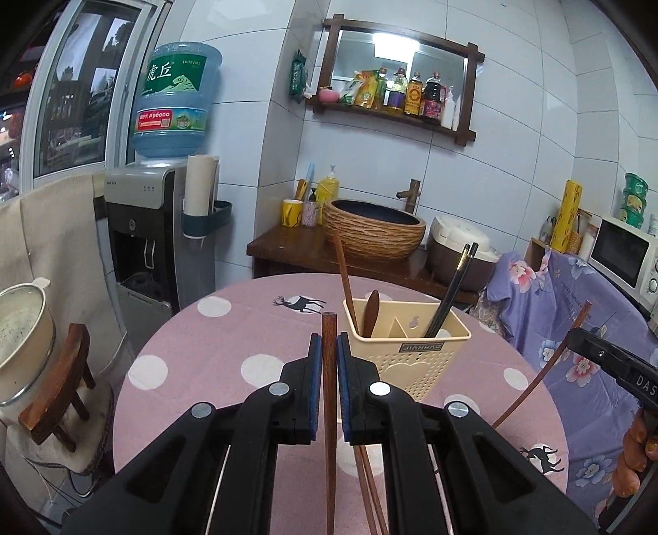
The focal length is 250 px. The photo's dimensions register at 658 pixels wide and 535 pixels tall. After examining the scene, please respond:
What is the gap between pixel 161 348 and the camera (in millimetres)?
332

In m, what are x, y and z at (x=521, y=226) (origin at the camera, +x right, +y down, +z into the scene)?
(0.994, -0.257, 1.015)

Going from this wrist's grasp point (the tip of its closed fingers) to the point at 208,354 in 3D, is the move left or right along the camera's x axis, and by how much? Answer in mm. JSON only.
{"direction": "left", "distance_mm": 190}

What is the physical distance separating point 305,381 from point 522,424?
0.45m

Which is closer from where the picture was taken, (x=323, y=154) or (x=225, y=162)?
(x=225, y=162)

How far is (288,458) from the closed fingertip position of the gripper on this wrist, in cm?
20.6

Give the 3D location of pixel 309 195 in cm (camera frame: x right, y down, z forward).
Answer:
(-9.4, -36.9, 111.1)

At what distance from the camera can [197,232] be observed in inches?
24.75

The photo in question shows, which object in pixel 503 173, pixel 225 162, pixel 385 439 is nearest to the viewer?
pixel 385 439

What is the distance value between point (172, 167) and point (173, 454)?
700mm

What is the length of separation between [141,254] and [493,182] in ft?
4.88

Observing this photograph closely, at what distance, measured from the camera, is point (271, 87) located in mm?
622

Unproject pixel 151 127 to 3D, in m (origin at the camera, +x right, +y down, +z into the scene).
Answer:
(-0.499, -0.416, 0.484)

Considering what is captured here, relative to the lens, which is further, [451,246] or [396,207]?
[396,207]

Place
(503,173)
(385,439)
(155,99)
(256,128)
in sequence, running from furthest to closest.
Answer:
(503,173) > (256,128) > (155,99) > (385,439)

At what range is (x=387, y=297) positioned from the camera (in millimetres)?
618

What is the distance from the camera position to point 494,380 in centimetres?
38.3

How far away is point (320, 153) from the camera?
41.65 inches

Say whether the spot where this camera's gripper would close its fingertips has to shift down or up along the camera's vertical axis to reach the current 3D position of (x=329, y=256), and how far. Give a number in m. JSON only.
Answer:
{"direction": "up", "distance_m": 0.098}

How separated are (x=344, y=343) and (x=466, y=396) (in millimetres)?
370

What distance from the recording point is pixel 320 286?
2.017 ft

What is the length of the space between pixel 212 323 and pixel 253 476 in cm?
42.6

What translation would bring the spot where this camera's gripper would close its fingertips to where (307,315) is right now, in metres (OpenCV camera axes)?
(-0.044, 0.044, 0.366)

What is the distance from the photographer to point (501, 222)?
1033 mm

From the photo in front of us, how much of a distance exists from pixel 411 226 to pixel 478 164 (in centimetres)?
60.5

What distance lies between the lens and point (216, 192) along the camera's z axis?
788 mm

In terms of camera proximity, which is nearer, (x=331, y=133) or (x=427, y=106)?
(x=427, y=106)
